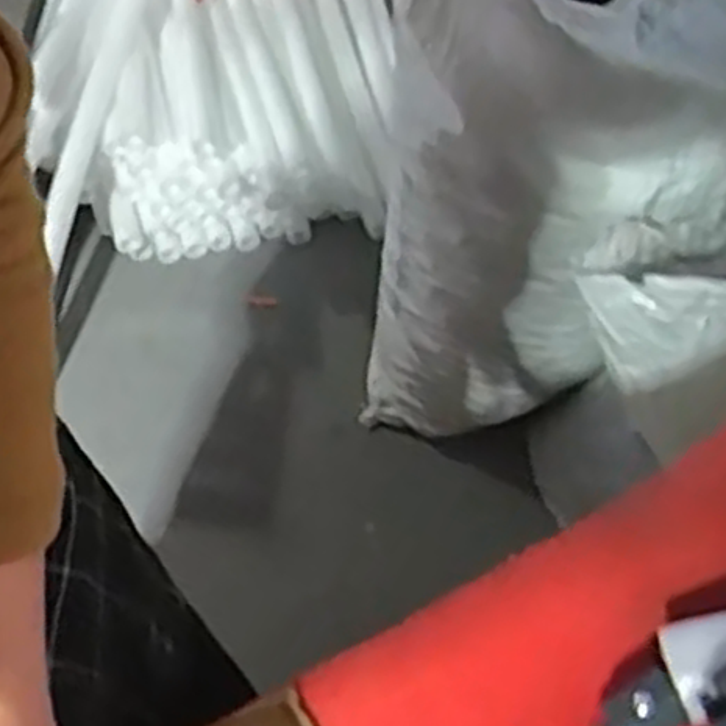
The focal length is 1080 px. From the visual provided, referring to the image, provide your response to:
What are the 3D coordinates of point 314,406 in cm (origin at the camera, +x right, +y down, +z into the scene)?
(-6.1, 5.3, 135.0)

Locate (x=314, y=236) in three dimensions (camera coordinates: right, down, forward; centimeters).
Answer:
(-6.4, -16.8, 141.4)

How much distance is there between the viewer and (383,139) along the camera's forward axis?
1.429 meters

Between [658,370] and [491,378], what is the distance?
1.018ft

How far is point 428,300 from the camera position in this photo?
1.091 m

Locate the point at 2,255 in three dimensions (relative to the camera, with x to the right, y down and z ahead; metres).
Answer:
(-0.098, -0.029, 0.290)

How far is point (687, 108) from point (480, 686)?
49.2cm

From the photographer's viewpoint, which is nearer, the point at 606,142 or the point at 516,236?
the point at 606,142

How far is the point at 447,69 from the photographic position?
2.589ft

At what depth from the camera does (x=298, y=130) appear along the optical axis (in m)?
1.363

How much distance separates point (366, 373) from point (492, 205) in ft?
1.582

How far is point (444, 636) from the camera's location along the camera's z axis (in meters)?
0.450

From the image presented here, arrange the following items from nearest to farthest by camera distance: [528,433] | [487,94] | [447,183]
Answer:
[487,94], [447,183], [528,433]

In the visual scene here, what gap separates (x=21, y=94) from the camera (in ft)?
0.907

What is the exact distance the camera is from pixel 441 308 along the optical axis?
3.549 feet

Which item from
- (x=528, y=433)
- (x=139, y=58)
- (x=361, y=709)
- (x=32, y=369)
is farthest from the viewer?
(x=139, y=58)

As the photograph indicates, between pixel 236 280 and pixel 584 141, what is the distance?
0.703m

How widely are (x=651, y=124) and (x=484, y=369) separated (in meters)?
0.396

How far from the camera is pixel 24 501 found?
0.304 meters

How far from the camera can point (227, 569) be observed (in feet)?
4.208

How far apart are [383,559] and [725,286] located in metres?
0.629

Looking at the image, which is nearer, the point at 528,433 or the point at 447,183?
the point at 447,183
